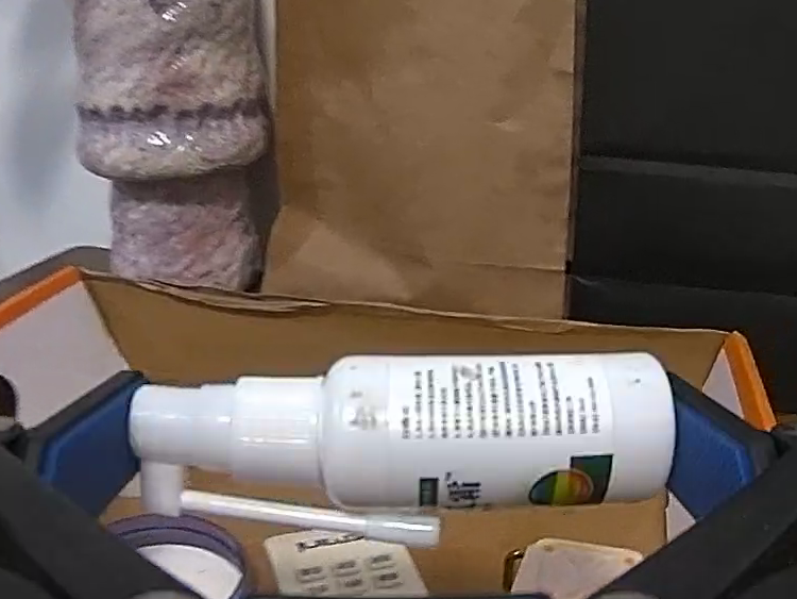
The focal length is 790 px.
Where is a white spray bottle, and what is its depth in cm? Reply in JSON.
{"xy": [451, 427], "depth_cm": 11.4}
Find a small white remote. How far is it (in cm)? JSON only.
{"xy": [350, 570], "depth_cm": 23.9}
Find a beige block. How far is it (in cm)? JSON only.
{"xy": [573, 576], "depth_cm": 22.3}
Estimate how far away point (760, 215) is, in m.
0.358
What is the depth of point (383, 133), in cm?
46.9
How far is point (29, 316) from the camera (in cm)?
34.3
